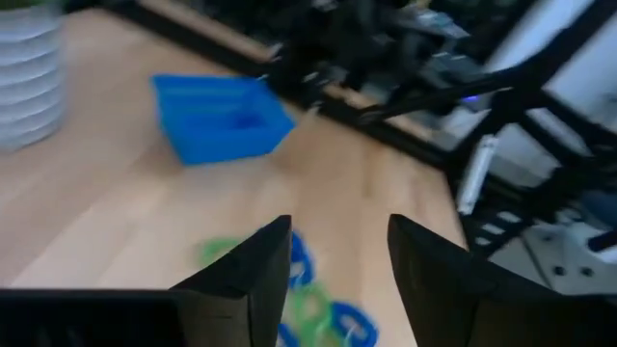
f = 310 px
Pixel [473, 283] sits 62 mm from the camera.
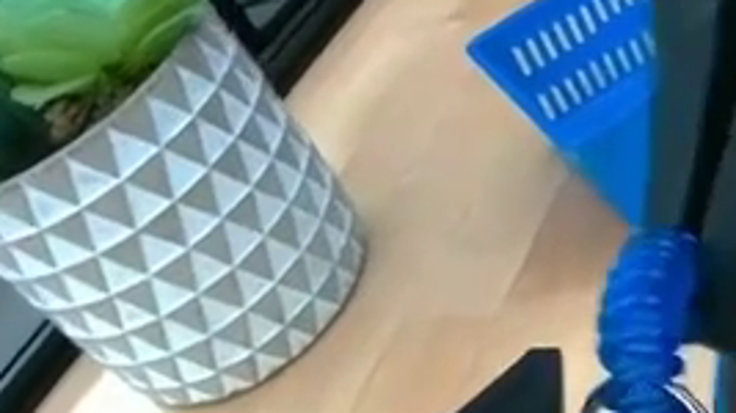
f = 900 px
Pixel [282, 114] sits 394 mm from the camera.
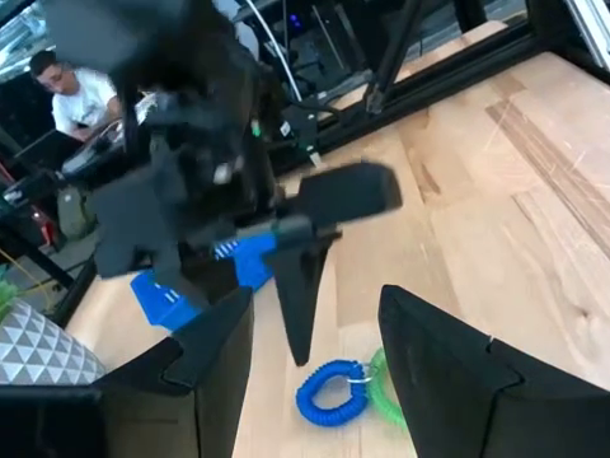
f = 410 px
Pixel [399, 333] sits 93 mm from the camera.
